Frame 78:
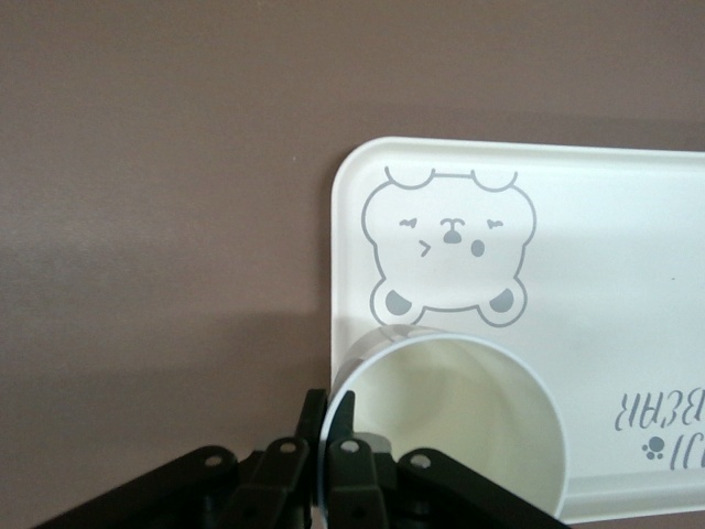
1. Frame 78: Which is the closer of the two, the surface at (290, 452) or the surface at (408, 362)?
the surface at (290, 452)
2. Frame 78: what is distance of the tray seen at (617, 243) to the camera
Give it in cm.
about 25.8 cm
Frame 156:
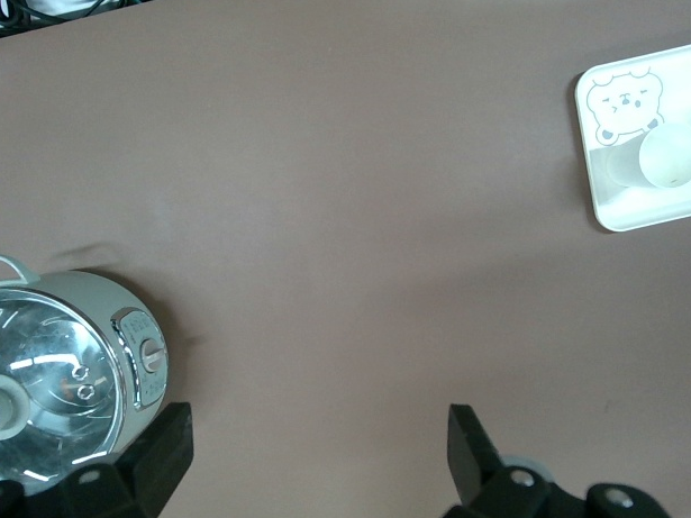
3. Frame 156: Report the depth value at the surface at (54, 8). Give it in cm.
about 57.1 cm
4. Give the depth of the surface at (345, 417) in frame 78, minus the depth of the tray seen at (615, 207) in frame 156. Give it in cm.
-44.5 cm
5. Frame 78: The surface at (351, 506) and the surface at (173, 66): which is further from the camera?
the surface at (173, 66)
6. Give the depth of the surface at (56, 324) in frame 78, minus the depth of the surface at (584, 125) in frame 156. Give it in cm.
-36.5 cm
